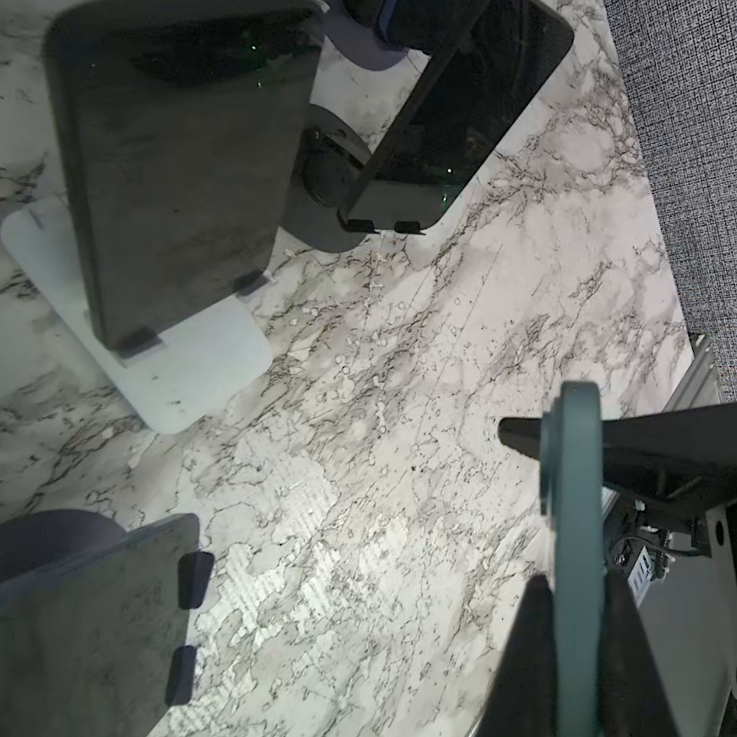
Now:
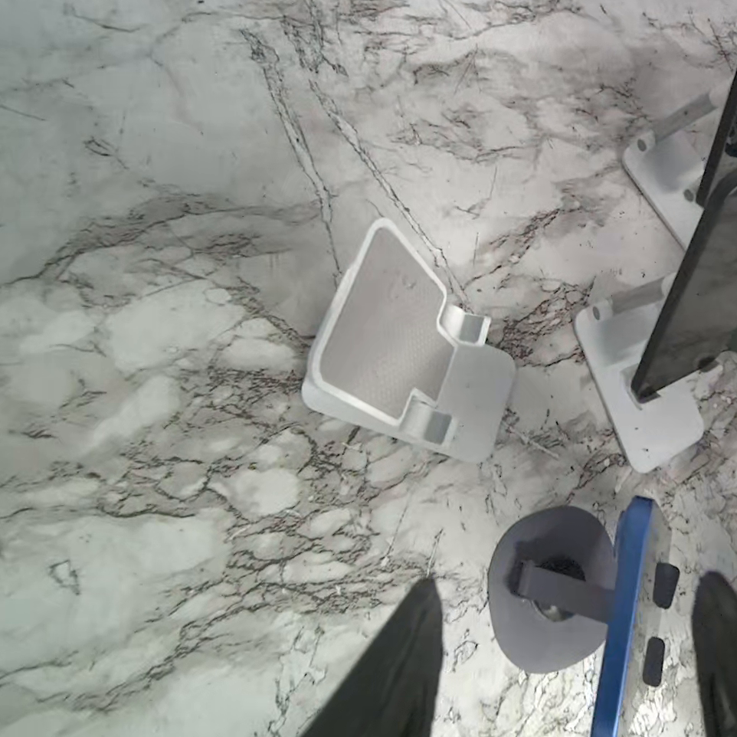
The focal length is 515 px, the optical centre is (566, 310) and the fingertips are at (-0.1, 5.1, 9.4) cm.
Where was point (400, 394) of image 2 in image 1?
out of view
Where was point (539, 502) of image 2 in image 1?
out of view
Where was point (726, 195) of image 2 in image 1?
[75, 56]
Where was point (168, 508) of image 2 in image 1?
out of view
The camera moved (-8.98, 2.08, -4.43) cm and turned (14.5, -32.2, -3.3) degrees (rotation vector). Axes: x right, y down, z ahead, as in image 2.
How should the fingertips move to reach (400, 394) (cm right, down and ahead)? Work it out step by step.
Same point in image 1: out of view, so can't triangulate
Estimated depth: about 22.9 cm
Right of the camera: about -7.4 cm
Down from the camera: about 3.5 cm
Offset = (right, down, depth) - fingertips = (-7.4, 3.5, 22.9) - (-0.1, 5.1, 9.4) = (-7.3, -1.6, 13.5) cm
Would closing now pinch that exact spot? no
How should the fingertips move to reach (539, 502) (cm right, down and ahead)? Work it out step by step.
Same point in image 1: out of view, so can't triangulate
Estimated depth: about 31.8 cm
Right of the camera: about -1.7 cm
Down from the camera: about 11.1 cm
Offset = (right, down, depth) - fingertips = (-1.7, 11.1, 31.8) - (-0.1, 5.1, 9.4) = (-1.6, 6.0, 22.4) cm
Would closing now pinch that exact spot? no
